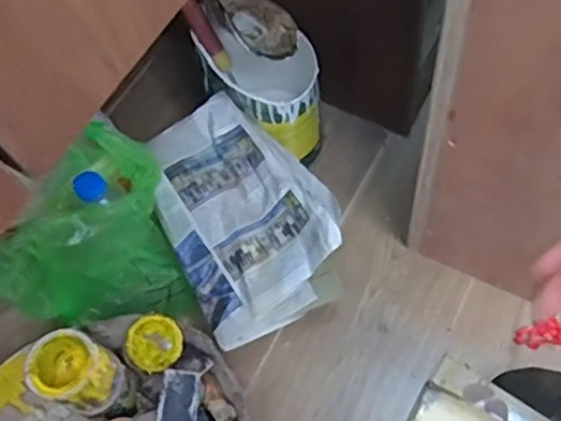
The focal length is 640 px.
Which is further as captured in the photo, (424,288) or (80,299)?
(424,288)

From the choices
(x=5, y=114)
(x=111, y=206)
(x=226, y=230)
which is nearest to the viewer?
(x=5, y=114)

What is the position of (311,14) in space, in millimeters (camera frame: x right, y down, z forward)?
(40, -246, 813)

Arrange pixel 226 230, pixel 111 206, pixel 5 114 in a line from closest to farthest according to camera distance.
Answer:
pixel 5 114, pixel 111 206, pixel 226 230

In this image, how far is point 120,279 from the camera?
0.745m

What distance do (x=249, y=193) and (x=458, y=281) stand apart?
0.302 meters

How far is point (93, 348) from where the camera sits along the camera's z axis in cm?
68.8

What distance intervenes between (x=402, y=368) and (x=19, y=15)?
0.649 meters

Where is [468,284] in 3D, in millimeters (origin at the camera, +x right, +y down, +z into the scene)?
(250, 98, 832)

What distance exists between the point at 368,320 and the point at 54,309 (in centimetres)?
36.6

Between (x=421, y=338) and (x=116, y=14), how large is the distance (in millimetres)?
622

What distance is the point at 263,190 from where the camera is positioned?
77.1 centimetres

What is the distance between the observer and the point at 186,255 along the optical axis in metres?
0.775

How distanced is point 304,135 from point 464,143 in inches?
12.26

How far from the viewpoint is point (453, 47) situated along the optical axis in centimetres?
49.4

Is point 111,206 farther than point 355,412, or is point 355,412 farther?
point 355,412

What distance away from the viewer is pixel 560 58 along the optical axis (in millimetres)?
451

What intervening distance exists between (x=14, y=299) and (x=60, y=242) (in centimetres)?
10.3

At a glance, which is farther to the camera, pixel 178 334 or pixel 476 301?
pixel 476 301

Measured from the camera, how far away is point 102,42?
0.969 feet

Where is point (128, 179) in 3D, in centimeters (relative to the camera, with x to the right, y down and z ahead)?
(-17.0, -3.4, 75.9)

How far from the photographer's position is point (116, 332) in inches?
30.15

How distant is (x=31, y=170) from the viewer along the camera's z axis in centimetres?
28.8
